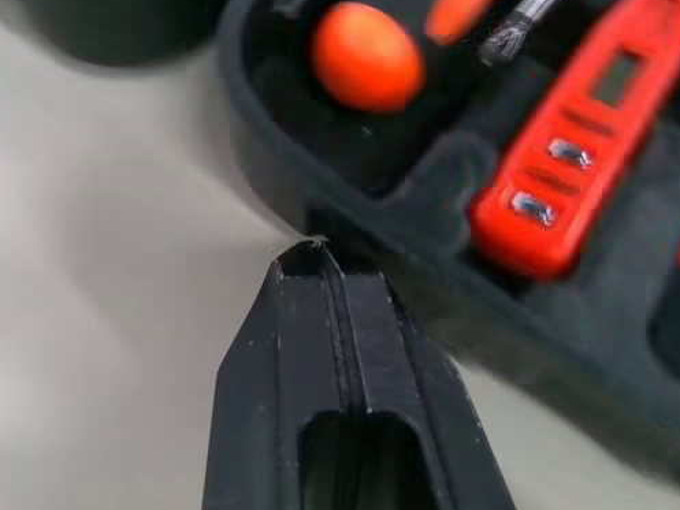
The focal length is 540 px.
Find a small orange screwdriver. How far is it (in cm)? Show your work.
Location: (595, 107)
Opposite edges: (564, 70), (649, 126)
Span in pixels = √((649 − 564)² + (126 − 70)²) = 102 px
True span ≈ 1.9 cm
Depth = focal length × true span ÷ span in pixels = 540 × 1.9 ÷ 102 = 10.1 cm
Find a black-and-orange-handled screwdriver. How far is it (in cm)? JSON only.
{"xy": [417, 7], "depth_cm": 10.8}
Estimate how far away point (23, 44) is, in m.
0.121
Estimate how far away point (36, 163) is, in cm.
11.2
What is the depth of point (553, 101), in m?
0.107
